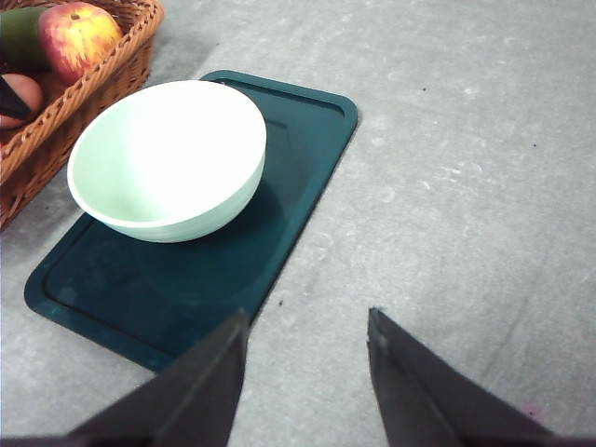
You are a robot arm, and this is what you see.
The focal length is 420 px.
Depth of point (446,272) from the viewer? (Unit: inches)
It's roughly 11.3 inches from the lens.
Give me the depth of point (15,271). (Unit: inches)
12.3 inches, roughly.
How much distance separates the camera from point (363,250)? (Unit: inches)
About 11.8 inches from the camera.
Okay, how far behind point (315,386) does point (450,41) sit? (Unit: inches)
About 6.8 inches.
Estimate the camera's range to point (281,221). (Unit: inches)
Estimated at 12.4 inches.
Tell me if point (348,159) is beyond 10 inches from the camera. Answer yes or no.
Yes
